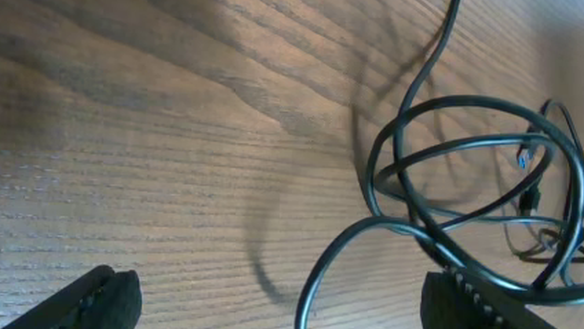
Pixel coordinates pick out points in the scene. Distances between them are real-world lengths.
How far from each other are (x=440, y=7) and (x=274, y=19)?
0.467ft

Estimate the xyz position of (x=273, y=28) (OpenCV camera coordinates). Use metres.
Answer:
(-0.008, -0.057, 0.183)

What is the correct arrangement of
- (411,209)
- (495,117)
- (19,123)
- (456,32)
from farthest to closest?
(495,117) > (456,32) > (411,209) > (19,123)

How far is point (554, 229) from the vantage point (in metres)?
0.48

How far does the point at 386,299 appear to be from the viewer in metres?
0.27

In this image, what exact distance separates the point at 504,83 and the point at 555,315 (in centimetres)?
32.3

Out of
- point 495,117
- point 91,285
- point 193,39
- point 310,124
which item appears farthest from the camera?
point 495,117

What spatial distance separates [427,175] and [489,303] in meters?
0.21

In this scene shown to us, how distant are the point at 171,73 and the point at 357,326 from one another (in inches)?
6.76

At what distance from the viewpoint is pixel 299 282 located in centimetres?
21.2

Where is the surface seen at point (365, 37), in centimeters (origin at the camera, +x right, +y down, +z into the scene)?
(3.8, -6.5, 22.7)

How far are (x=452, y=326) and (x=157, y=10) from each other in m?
0.13

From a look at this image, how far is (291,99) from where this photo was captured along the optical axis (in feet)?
0.64

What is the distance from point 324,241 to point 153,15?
13.1 cm

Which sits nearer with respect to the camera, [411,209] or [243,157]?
[243,157]

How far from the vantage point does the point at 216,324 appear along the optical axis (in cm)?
18.1

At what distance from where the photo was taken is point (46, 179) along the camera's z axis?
13.0 cm

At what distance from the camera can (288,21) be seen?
7.41 inches

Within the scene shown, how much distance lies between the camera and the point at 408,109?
0.26 metres

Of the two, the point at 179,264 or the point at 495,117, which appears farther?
the point at 495,117

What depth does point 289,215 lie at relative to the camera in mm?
202

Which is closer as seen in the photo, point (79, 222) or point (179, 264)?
point (79, 222)

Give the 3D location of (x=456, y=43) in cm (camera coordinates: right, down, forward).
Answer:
(11.0, -8.1, 29.5)
